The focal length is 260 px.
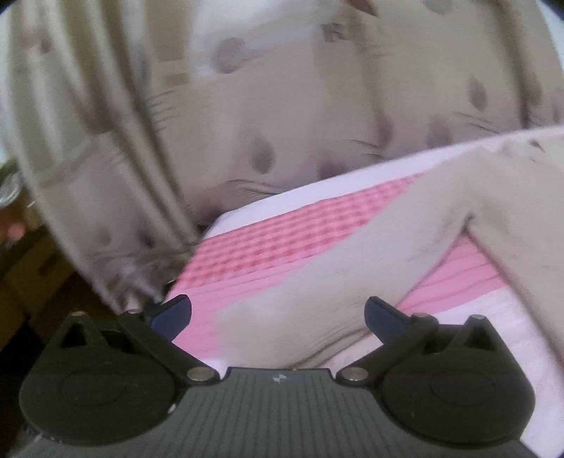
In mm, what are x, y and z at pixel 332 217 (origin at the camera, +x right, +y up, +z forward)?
(78, 24, 381)

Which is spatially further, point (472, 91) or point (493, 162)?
point (472, 91)

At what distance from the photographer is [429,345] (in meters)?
0.079

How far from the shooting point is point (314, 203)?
451 millimetres

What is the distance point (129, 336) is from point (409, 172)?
0.458 metres

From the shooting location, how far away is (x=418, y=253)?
0.240 m

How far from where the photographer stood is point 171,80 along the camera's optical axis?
0.420 meters

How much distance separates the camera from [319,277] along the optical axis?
27.2 centimetres

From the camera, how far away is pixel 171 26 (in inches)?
14.58

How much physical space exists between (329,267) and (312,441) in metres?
0.246

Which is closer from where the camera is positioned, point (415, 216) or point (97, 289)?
point (415, 216)

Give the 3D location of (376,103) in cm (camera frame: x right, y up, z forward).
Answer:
(19.1, 25.5, 44.3)

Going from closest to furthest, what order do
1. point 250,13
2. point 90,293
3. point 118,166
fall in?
1. point 250,13
2. point 118,166
3. point 90,293

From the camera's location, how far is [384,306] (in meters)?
0.116

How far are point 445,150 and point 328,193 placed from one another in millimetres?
266

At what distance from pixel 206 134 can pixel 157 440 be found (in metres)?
0.536

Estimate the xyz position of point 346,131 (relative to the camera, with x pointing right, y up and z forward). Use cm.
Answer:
(13.6, 20.5, 48.9)

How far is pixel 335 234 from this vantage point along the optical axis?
0.338m

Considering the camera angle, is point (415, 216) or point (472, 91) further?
point (472, 91)

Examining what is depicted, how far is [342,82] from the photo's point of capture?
0.438m

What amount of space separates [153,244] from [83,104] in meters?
0.418

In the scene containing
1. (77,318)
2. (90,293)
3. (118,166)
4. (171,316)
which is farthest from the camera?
(90,293)

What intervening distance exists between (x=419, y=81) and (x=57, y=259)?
1.001 meters
